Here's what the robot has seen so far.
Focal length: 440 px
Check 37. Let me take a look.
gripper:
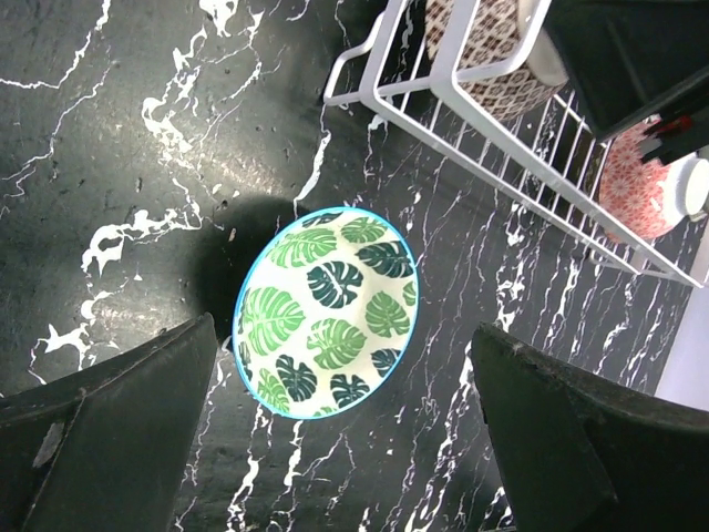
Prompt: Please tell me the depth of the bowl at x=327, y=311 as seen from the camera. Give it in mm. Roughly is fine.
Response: Looks like 294 millimeters.

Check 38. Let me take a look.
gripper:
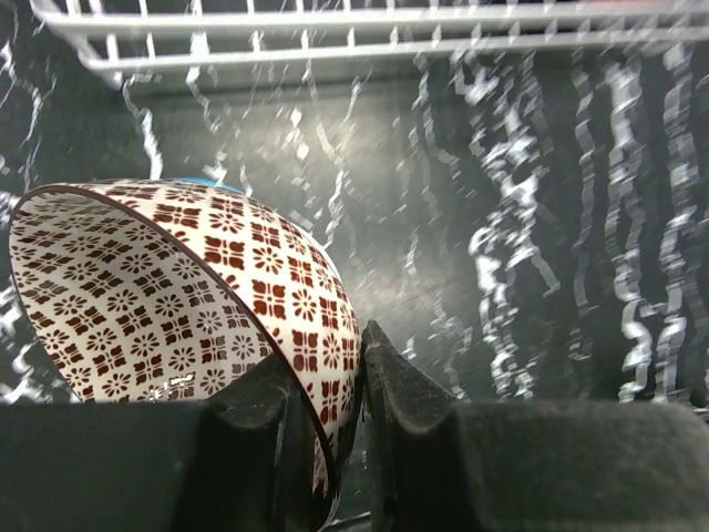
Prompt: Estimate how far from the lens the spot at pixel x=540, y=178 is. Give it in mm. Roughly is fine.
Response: I'd estimate 336 millimeters.

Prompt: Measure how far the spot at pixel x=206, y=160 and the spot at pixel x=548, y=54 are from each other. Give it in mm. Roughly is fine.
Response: Straight line: 261 millimeters.

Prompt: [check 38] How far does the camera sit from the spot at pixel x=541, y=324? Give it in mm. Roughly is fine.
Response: It's 358 millimeters away.

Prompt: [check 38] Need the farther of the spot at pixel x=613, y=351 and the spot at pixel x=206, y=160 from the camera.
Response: The spot at pixel x=613, y=351 is further away.

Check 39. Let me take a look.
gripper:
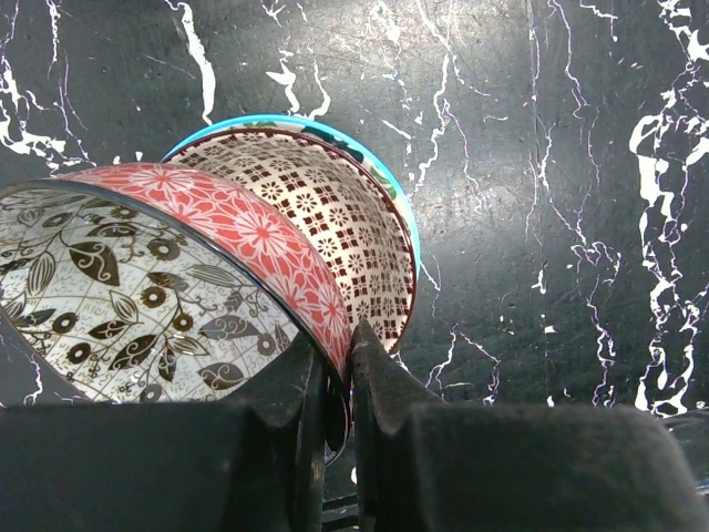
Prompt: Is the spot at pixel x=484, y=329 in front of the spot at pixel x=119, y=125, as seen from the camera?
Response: Nope

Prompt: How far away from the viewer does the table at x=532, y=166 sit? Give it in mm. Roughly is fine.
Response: Close to 237 millimeters.

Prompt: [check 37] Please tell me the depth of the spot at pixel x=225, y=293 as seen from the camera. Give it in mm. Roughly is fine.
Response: About 262 millimeters from the camera.

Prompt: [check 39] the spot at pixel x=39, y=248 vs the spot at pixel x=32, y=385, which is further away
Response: The more distant is the spot at pixel x=32, y=385.

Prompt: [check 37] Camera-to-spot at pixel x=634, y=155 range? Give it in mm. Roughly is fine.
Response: Maybe 377 millimeters.

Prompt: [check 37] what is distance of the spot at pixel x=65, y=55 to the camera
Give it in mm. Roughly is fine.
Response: 195 millimeters.

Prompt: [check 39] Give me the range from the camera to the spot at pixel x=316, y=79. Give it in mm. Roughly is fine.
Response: I'd say 212 millimeters.

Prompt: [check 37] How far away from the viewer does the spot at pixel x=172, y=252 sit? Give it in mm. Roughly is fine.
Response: About 239 millimeters from the camera.

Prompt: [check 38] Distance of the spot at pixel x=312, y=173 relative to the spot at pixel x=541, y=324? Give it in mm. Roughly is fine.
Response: Approximately 224 millimeters.

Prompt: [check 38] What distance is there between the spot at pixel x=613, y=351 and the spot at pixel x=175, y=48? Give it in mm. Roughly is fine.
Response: Close to 417 millimeters.

